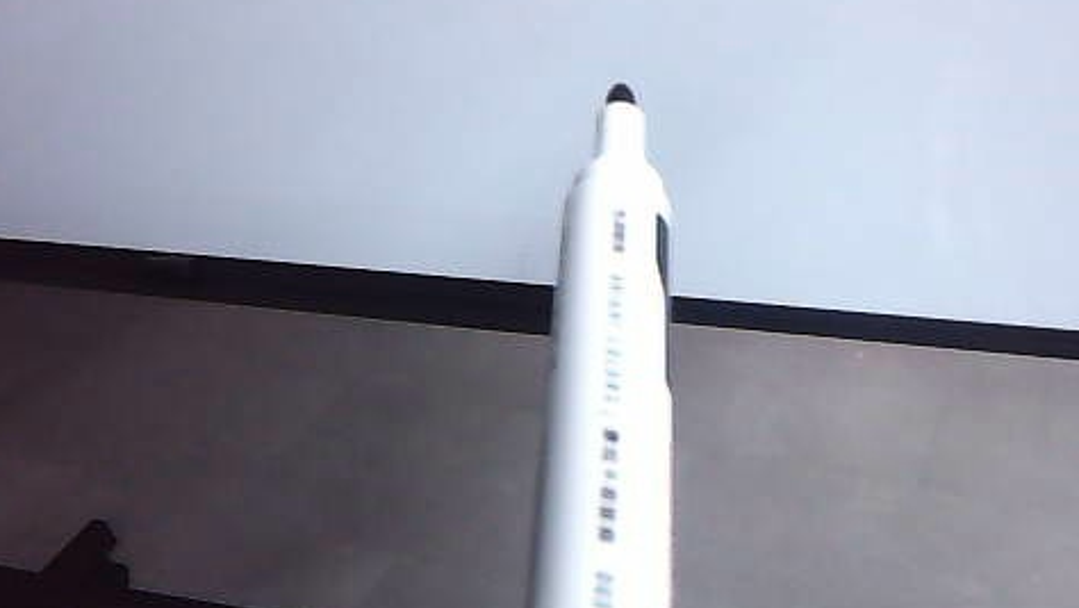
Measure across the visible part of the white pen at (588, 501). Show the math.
Actual span ≈ 1.4 cm
Edge pixels: (540, 497), (669, 509)
Apparent span = √((669 − 540)² + (509 − 497)²) = 130 px
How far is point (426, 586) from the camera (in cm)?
130.2
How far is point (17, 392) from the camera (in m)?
1.763
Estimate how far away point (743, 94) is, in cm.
45.7
